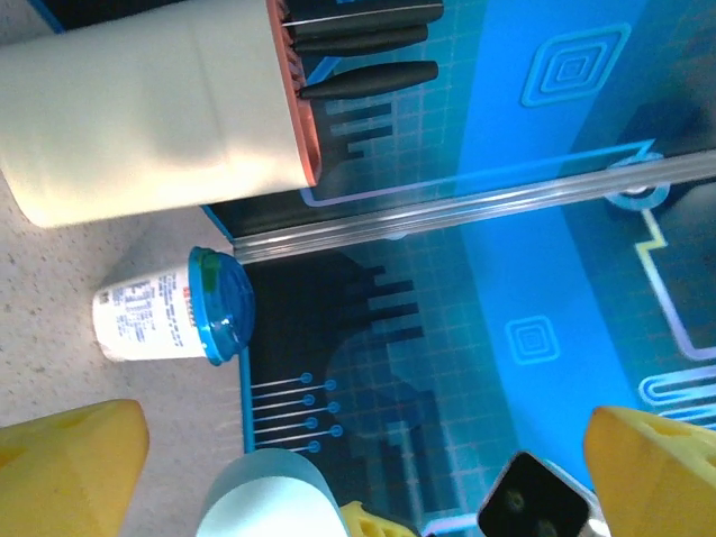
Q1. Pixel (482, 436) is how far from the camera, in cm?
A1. The camera is 68.0 cm from pixel (482, 436).

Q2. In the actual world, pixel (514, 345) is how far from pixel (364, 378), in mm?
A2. About 255 mm, straight-line.

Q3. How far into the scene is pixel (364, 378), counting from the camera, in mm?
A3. About 733 mm from the camera.

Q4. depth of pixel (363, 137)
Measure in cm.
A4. 62.4 cm, roughly.

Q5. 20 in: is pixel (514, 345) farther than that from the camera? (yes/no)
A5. yes

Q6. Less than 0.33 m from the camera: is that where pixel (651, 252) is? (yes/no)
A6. no

